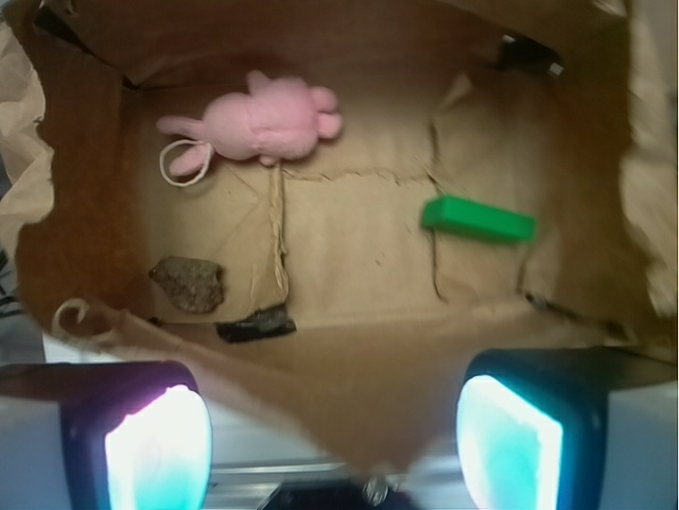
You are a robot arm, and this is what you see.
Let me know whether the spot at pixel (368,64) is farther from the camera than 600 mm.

no

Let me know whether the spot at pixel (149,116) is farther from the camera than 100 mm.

yes

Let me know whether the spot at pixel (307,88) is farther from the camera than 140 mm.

yes

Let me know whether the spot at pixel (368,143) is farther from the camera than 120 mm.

yes

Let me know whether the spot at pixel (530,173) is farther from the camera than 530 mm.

no

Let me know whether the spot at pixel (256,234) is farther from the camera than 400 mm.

no

